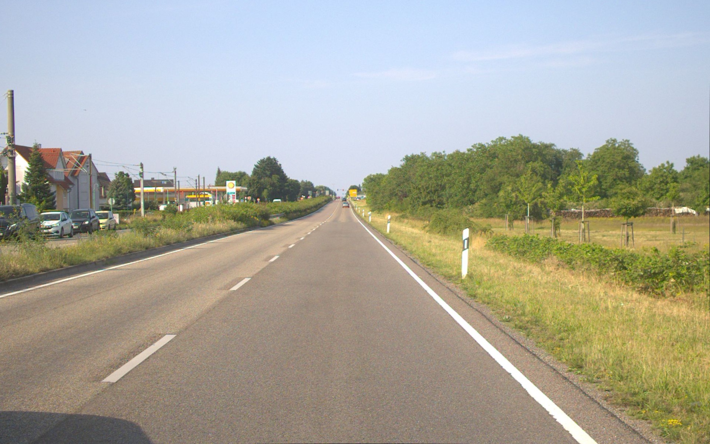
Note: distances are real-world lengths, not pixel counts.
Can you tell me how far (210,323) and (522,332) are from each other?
4.24m

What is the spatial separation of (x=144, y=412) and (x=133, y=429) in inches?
30.1

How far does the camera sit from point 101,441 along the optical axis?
8.65 metres

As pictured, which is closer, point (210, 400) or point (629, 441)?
point (629, 441)

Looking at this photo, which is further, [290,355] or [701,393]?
[290,355]

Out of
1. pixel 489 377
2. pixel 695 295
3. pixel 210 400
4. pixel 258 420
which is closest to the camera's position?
pixel 258 420

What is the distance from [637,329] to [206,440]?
9370 mm

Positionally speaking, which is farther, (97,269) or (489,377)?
(97,269)

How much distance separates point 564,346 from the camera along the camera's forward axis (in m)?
15.1

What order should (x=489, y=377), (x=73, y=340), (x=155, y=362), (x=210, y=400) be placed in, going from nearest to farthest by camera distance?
(x=210, y=400) < (x=489, y=377) < (x=155, y=362) < (x=73, y=340)

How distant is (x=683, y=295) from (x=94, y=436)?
1782cm

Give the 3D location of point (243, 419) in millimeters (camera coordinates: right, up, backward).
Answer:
(-814, -1493, -9453)

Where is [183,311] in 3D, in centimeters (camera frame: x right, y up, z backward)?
(-259, -143, -1940)

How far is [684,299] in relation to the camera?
80.3 ft

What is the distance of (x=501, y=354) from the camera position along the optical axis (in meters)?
14.0

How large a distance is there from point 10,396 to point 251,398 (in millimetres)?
2015

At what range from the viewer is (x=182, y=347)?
14389mm

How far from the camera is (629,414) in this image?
10034mm

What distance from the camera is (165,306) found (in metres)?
20.3

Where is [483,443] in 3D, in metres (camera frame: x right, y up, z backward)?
(0.89, -1.53, -8.61)

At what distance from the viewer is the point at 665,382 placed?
11.4m

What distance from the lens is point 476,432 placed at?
897cm

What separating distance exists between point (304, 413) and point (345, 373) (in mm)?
2516
